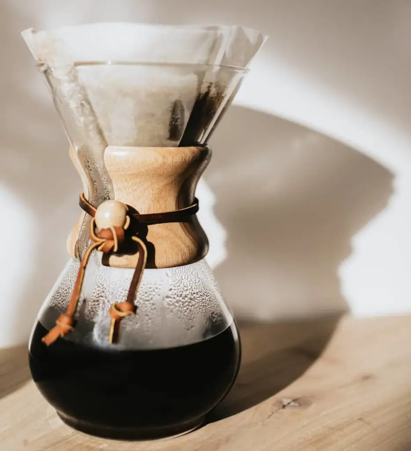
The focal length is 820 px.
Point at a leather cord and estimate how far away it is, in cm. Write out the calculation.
Position in the image: (111, 247)
Edges: (49, 344), (196, 200)
Apparent size = sqrt((196 - 49)^2 + (344 - 200)^2) = 206 px
Physical size: about 12.2 cm
Depth = focal length * physical size / apparent size = 820 * 12.2 / 206 = 48.6 cm
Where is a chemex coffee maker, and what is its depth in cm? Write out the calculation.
Position in the image: (138, 228)
Edges: (129, 436), (145, 26)
Apparent size = sqrt((145 - 129)^2 + (436 - 26)^2) = 410 px
Physical size: about 24.6 cm
Depth = focal length * physical size / apparent size = 820 * 24.6 / 410 = 49.2 cm
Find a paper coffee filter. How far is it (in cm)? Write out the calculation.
Position in the image: (144, 43)
Edges: (27, 43), (261, 43)
Apparent size = 261 - 27 = 234 px
Physical size: about 13.2 cm
Depth = focal length * physical size / apparent size = 820 * 13.2 / 234 = 46.3 cm
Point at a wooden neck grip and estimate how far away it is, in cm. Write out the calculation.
Position in the image: (159, 196)
Edges: (148, 147), (176, 265)
Apparent size = sqrt((176 - 148)^2 + (265 - 147)^2) = 121 px
Physical size: about 7.3 cm
Depth = focal length * physical size / apparent size = 820 * 7.3 / 121 = 49.5 cm
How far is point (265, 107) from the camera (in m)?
0.710
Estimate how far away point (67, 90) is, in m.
0.484
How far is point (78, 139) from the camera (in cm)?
50.3
